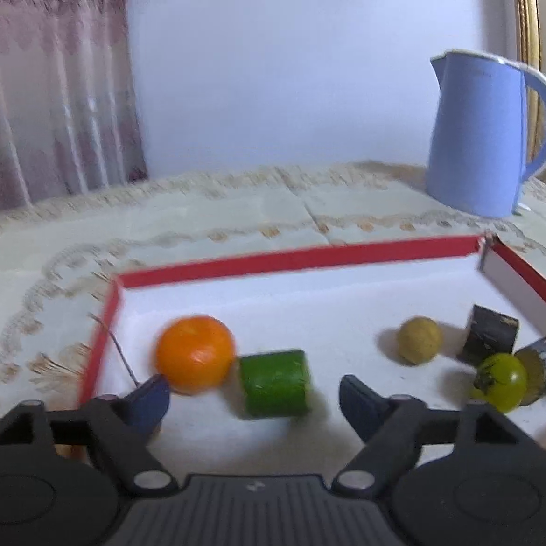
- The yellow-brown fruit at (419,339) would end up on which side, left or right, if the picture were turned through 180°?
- left
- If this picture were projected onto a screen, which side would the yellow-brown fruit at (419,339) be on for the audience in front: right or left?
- right
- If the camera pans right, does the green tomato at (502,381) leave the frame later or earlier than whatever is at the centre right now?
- later
